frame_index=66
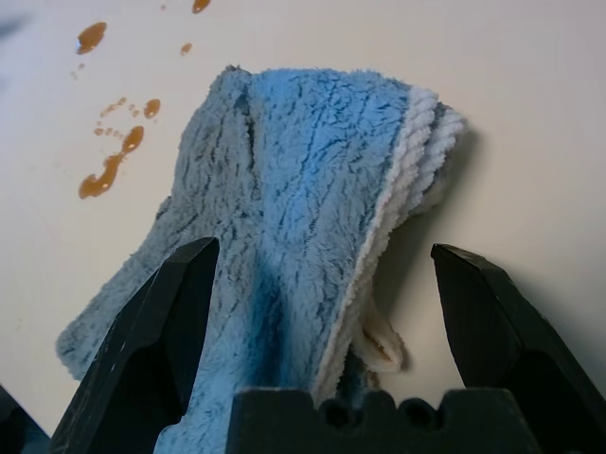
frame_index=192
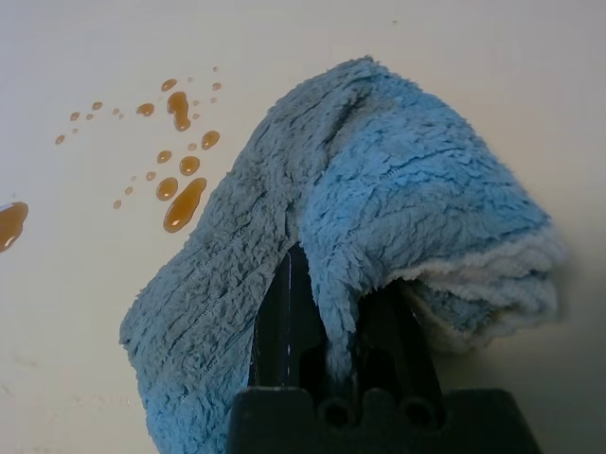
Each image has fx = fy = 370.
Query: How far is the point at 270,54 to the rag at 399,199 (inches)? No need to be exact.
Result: 5 in
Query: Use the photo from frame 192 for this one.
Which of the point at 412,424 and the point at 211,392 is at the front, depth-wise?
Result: The point at 412,424
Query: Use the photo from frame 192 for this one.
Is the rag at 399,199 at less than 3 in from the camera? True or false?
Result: False
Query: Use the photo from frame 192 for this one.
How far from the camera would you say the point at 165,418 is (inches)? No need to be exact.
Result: 4 in
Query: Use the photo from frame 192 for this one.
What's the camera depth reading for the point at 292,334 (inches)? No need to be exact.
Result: 3 in
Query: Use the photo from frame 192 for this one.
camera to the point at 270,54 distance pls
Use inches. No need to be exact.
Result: 7 in
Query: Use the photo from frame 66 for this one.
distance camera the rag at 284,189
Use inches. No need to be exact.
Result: 5 in
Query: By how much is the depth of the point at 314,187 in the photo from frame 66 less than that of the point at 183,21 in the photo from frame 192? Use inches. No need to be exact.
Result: 4 in
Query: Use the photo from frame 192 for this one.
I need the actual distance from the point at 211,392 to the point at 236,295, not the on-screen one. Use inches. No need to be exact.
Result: 1 in
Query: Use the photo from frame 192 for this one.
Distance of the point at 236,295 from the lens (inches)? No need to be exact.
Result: 4 in
